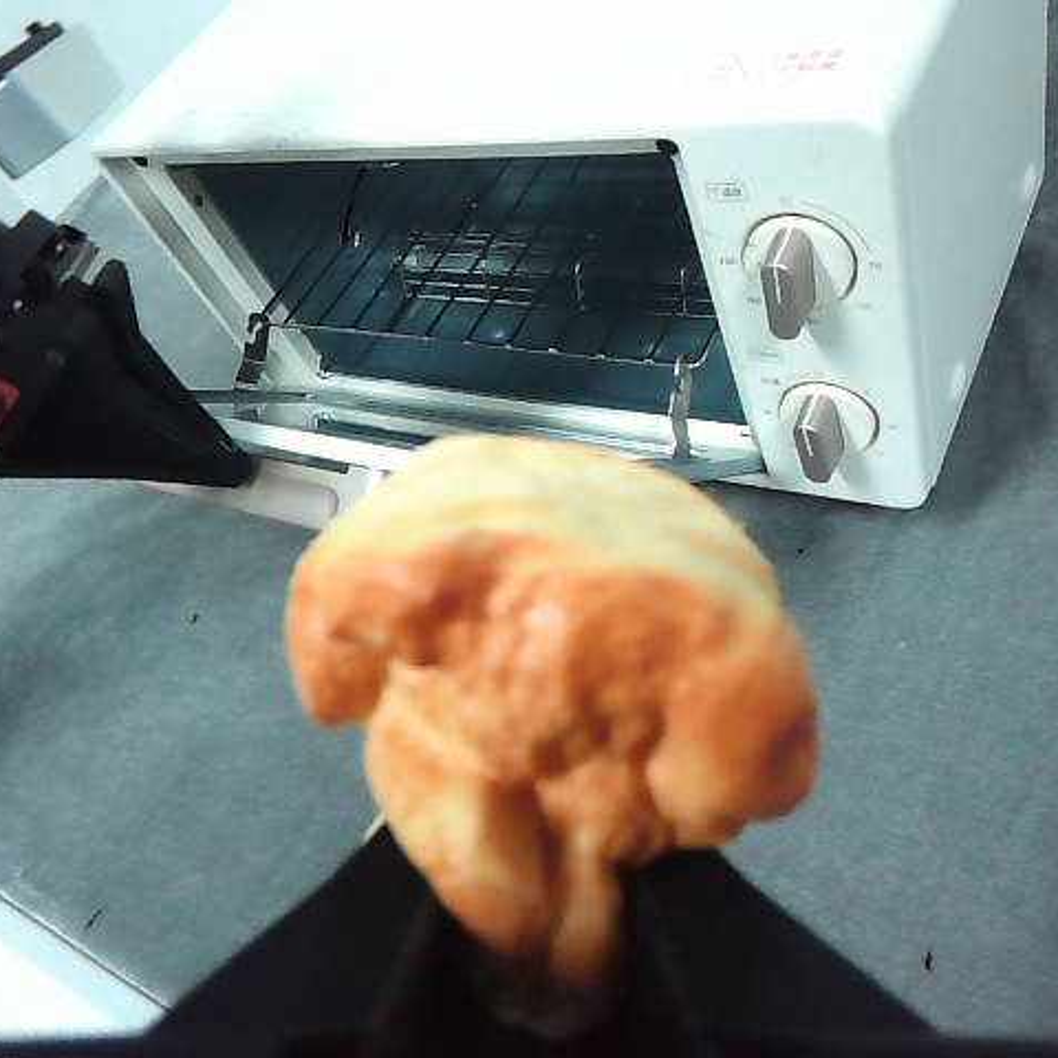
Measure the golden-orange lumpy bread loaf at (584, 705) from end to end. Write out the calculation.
True span ≈ 4.3 cm
Edge pixels: (395, 475), (698, 844)
Apparent span = √((698 - 395)² + (844 - 475)²) = 477 px
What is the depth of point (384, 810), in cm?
8.8
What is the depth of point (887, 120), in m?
0.272
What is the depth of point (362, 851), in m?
0.091
